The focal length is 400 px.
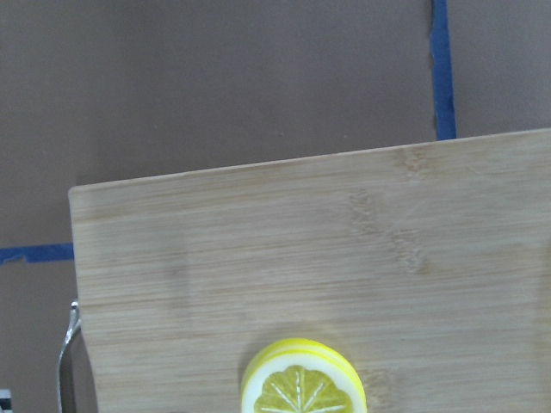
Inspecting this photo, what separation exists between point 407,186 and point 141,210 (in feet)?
0.481

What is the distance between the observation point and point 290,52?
224 millimetres

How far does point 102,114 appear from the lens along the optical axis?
0.234 metres

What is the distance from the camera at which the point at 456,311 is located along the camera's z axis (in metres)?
0.207

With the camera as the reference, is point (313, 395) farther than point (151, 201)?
No

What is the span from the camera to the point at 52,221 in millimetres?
237

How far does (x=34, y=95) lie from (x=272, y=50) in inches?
5.69

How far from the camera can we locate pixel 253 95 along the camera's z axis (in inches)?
9.04

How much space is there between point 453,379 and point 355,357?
0.168ft

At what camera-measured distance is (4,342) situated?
24.3cm

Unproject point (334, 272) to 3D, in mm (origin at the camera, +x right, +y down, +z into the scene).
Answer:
(31, 36, 214)

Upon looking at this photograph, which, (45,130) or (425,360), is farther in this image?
(45,130)

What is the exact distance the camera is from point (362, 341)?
21.3 cm

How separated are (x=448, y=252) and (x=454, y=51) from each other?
109 millimetres

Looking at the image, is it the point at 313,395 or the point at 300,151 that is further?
the point at 300,151

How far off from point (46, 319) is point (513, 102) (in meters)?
0.295

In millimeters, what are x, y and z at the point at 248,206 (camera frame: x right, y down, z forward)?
(-16, 0, 219)

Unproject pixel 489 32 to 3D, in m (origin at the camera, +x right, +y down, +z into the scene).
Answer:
(0.113, -0.092, 0.211)

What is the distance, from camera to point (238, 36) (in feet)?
0.740

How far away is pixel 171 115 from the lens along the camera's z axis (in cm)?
23.2

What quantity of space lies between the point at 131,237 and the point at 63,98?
0.305 ft
